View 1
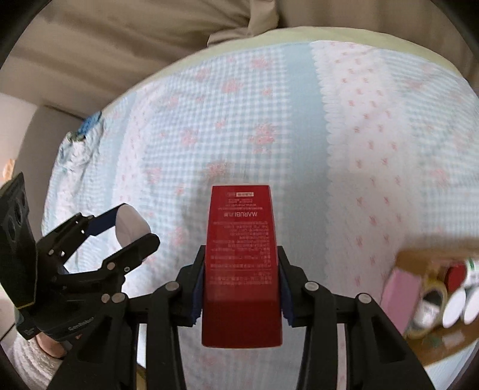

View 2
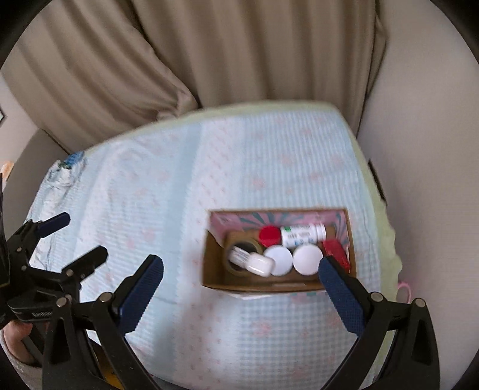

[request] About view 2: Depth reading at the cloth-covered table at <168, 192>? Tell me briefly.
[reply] From where the picture was taken, the cloth-covered table at <168, 192> is about 574 mm away.
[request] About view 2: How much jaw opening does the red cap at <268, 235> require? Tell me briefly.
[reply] Width-wise, the red cap at <268, 235> comes in at 54 mm.
